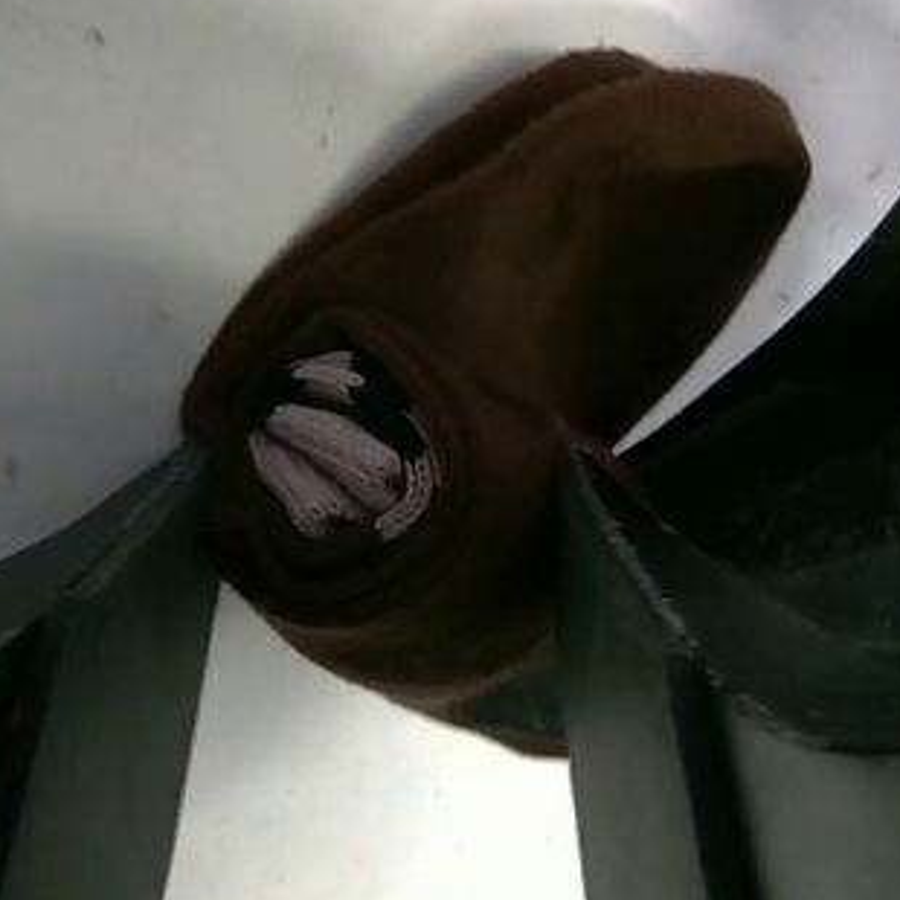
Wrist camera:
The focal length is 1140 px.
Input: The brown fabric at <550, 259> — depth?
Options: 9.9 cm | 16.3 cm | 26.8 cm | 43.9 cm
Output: 16.3 cm
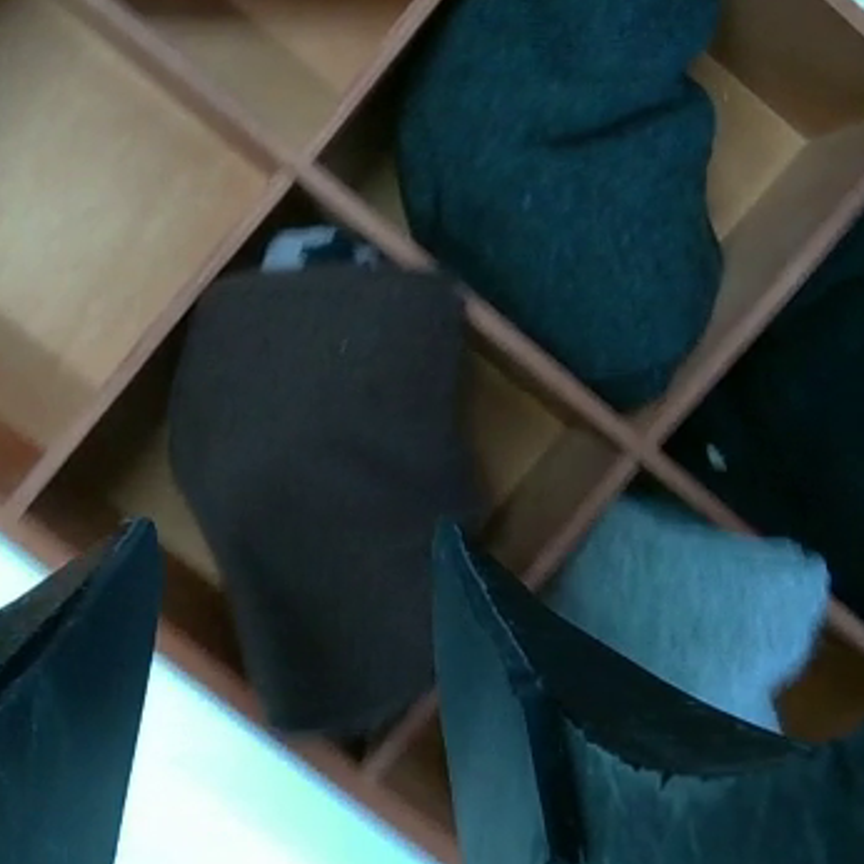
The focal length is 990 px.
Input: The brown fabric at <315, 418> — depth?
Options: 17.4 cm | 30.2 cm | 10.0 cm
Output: 17.4 cm
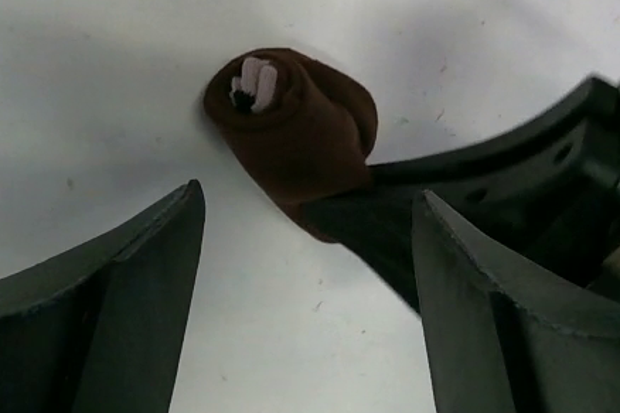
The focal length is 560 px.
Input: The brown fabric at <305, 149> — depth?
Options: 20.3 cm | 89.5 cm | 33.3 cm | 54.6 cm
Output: 20.3 cm
